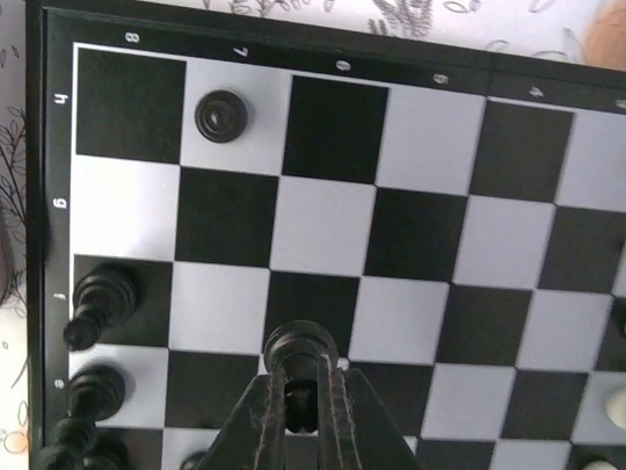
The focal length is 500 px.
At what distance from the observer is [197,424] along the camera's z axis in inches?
7.07

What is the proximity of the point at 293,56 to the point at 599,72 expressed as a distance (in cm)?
10.2

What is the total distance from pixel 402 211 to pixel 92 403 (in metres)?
0.118

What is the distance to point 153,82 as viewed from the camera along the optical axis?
0.481ft

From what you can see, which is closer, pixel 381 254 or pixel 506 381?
pixel 381 254

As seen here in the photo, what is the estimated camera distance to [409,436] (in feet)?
0.632

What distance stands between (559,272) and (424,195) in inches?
2.36

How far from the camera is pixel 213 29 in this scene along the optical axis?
0.475 feet

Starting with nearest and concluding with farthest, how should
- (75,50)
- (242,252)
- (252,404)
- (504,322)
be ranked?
(252,404) < (75,50) < (242,252) < (504,322)

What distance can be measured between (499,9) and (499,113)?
3.8cm

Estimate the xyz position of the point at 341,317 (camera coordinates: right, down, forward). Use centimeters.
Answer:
(1.0, 2.9, 17.6)

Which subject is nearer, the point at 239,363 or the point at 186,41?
the point at 186,41

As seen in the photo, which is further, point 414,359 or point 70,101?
point 414,359

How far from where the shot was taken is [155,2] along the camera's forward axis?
15.5 cm

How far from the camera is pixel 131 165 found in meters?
0.152

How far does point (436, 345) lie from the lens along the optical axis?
0.602 feet

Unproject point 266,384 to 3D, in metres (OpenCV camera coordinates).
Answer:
(-0.008, 0.025, 0.085)

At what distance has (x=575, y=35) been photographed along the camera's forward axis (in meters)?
0.176

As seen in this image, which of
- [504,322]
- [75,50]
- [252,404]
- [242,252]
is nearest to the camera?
[252,404]

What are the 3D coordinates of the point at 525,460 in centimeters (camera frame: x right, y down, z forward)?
(8.5, 9.0, 20.3)

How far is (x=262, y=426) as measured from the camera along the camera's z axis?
2.79 inches

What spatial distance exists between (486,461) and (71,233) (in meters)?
0.177
